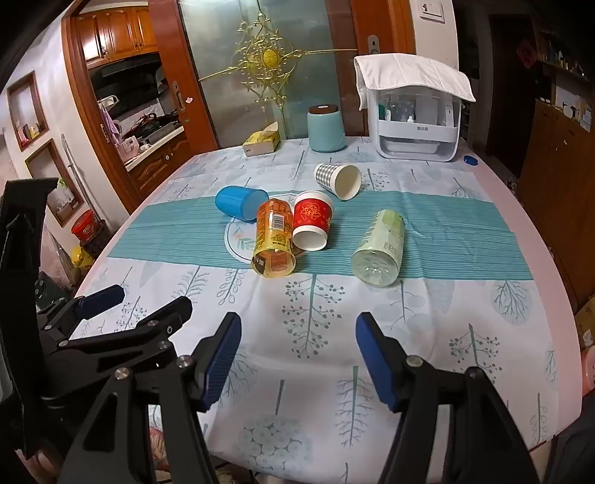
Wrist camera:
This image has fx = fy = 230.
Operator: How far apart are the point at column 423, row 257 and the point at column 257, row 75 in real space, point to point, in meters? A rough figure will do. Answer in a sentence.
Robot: As the crow flies, the point at column 423, row 257 to the point at column 257, row 75 is 0.79 meters.
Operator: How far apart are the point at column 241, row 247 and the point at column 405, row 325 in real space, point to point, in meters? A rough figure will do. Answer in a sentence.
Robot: As the crow flies, the point at column 241, row 247 to the point at column 405, row 325 is 0.30 meters.
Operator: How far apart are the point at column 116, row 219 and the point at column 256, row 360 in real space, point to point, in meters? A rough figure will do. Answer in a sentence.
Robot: As the crow flies, the point at column 116, row 219 to the point at column 256, row 360 is 1.74 meters.
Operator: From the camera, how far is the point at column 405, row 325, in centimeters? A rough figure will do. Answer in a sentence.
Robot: The distance from the camera to the point at column 405, row 325 is 26 centimeters.
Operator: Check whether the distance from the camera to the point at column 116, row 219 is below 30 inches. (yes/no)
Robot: No
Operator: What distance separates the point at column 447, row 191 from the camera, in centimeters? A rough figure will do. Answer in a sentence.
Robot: From the viewpoint of this photo, the point at column 447, row 191 is 43 centimeters away.
